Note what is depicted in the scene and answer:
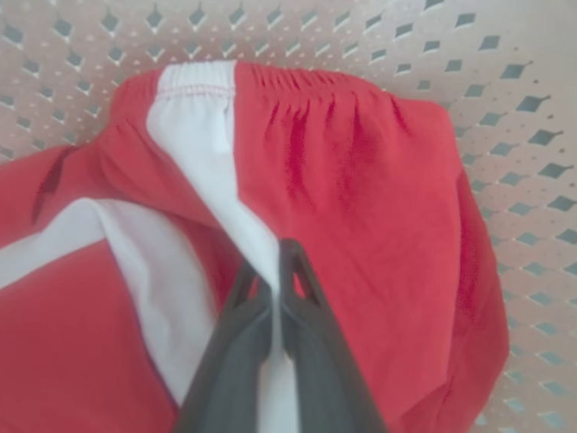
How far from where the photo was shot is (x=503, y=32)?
0.112 metres

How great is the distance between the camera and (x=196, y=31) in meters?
0.131

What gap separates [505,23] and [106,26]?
12.3 cm

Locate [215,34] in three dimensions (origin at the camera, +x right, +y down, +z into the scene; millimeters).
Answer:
(-26, -66, 134)

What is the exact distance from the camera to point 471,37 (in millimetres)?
118

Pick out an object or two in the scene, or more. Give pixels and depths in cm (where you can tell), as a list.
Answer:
- clothing (374, 183)
- basket wall (24, 24): 10.4 cm

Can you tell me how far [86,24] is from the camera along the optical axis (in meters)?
0.112

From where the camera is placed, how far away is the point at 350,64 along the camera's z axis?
145mm

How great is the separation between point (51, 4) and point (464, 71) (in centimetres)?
13.0

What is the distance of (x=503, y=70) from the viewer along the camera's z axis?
118 millimetres

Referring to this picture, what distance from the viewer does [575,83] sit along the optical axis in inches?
4.18

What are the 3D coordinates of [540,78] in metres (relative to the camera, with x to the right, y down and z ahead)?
(0.077, -0.042, 0.112)

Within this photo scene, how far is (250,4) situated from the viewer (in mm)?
124
